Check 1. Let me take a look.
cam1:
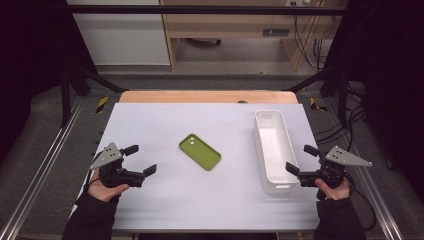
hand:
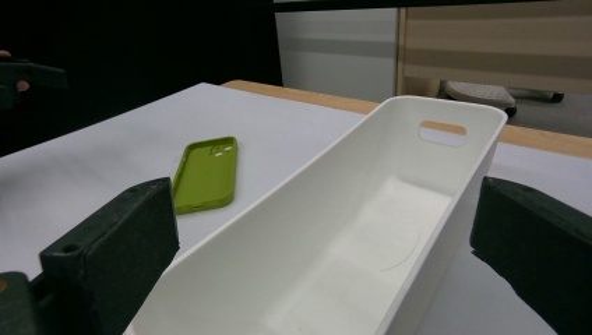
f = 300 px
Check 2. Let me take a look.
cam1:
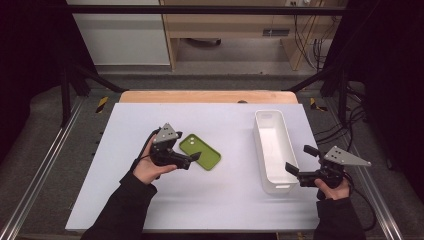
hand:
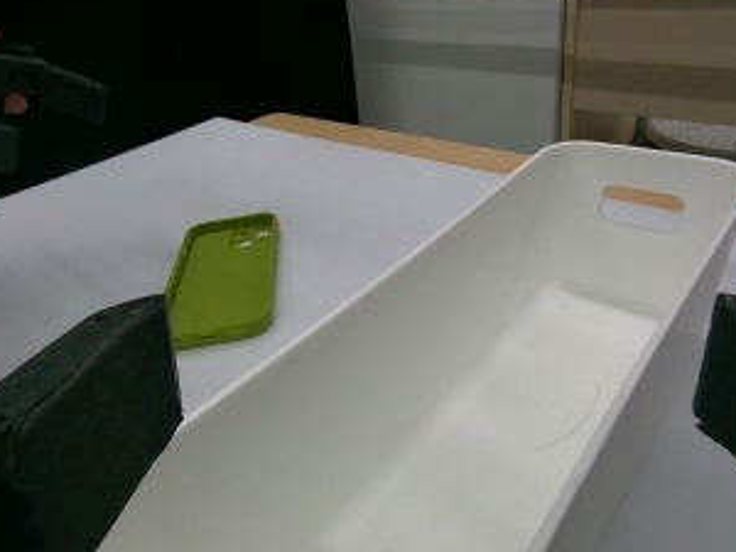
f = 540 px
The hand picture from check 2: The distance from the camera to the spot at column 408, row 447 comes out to 23.9 centimetres.
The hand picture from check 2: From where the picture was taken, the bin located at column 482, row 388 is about 26.7 centimetres away.
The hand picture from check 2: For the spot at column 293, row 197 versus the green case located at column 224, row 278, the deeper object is the spot at column 293, row 197.
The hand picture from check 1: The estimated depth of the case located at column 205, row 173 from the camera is 39.1 centimetres.
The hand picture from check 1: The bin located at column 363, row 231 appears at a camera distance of 27.3 centimetres.
